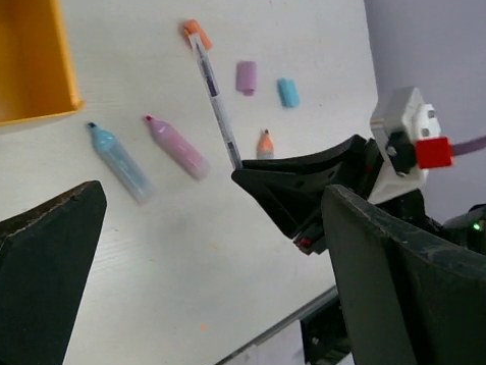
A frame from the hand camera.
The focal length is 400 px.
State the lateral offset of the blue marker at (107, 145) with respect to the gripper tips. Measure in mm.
For the blue marker at (107, 145): 117mm left.
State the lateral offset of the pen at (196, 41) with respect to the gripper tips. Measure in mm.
For the pen at (196, 41): 34mm left.
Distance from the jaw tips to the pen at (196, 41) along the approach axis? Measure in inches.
Close to 13.2in.
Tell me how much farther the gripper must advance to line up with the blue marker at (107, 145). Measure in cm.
17.7cm in the pointing direction.
